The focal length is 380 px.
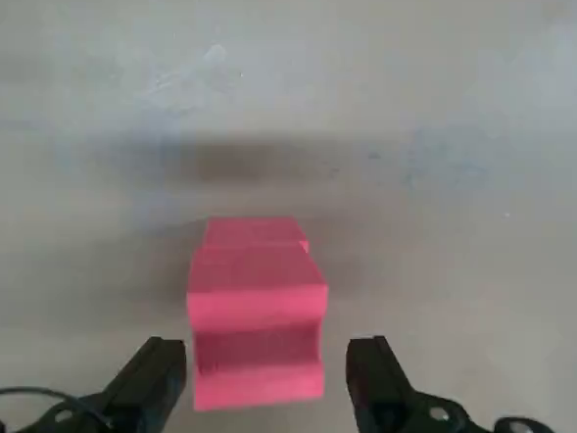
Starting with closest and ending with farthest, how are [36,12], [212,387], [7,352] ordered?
1. [212,387]
2. [36,12]
3. [7,352]

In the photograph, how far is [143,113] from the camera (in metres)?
0.25

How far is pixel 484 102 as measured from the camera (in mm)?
286

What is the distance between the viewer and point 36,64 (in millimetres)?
233

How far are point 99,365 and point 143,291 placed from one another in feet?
0.23

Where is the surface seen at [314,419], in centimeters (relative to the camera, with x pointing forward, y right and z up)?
(33.0, 2.3, -18.1)

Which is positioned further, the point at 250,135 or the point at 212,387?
the point at 250,135

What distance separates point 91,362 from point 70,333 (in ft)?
0.09

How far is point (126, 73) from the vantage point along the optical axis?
0.24 m

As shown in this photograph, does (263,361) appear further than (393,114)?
No

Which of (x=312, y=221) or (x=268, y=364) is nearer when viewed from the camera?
(x=268, y=364)

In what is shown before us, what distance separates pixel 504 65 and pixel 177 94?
0.783 feet

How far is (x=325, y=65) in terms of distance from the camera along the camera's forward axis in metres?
0.26

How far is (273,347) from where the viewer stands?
168 millimetres

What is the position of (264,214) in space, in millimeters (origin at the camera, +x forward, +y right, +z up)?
(279, -17, 2)

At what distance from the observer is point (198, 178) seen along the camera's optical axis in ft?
0.87

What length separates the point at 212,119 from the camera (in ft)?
0.84

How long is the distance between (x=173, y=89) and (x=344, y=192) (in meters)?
0.14

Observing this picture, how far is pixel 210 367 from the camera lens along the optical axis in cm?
16.2

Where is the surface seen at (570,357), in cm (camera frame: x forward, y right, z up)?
(36.4, 27.9, -13.9)

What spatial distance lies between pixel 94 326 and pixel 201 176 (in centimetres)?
13.7

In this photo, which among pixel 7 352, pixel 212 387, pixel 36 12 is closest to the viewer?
pixel 212 387

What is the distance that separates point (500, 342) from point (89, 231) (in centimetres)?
36.0
